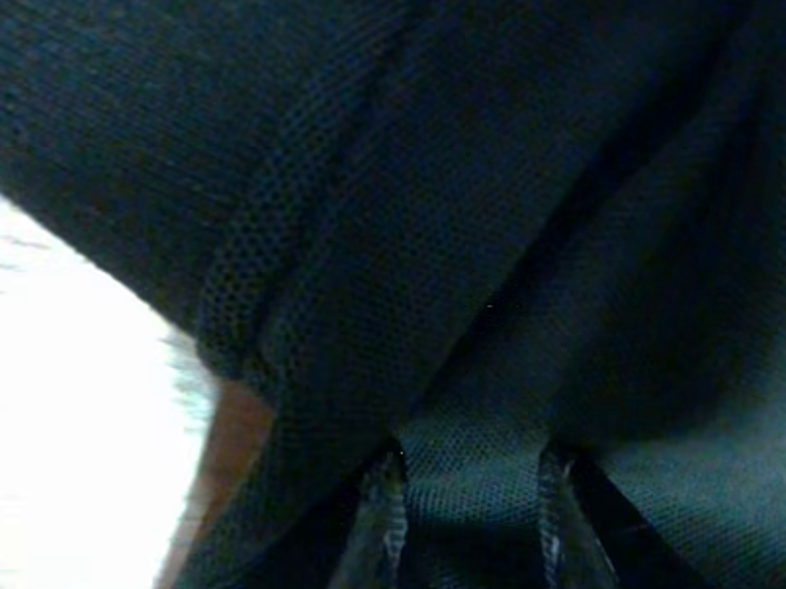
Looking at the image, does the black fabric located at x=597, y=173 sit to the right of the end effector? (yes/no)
yes
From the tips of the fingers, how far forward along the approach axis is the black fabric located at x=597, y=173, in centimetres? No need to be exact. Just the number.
1
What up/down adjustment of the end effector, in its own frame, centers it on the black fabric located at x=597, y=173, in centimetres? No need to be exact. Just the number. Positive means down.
-4
